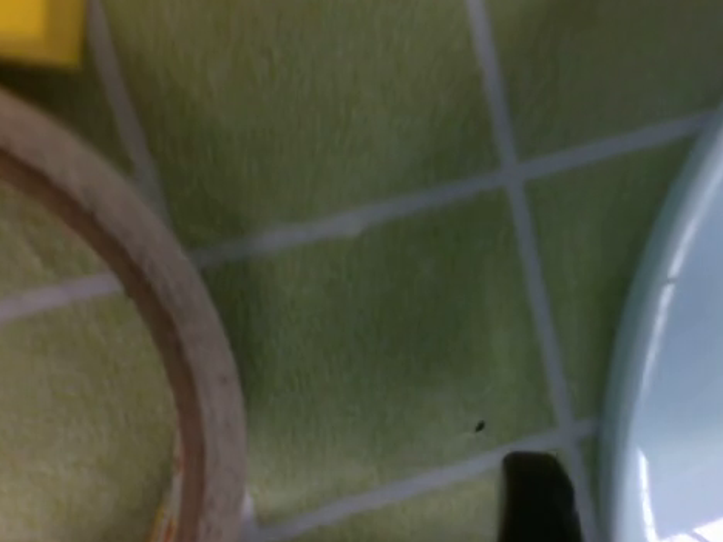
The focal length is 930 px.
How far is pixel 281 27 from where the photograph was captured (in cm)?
12.6

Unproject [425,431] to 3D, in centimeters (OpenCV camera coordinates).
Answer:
(0.9, 2.4, 13.6)

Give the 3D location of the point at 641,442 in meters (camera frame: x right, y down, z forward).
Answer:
(0.042, 0.026, 0.140)

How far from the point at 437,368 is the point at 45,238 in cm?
5.6

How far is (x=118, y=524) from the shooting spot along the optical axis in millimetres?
128

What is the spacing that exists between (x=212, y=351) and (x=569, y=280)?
55 mm

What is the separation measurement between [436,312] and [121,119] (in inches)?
1.98

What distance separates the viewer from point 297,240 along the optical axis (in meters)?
0.129

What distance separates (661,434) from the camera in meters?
0.141

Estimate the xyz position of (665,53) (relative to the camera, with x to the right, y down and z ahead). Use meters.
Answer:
(0.044, -0.032, 0.137)

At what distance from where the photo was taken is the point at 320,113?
0.128 meters

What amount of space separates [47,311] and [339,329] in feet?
0.127

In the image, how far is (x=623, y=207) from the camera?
13.8cm

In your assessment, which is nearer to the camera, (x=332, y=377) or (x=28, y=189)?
(x=28, y=189)

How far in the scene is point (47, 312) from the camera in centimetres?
12.4

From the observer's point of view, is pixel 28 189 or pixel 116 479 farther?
pixel 116 479

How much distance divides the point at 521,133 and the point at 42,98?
65 millimetres

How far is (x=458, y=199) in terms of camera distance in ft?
0.436

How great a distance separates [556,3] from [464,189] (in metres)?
0.029

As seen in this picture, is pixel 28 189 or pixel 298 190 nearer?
pixel 28 189

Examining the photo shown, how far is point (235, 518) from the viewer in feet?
0.388
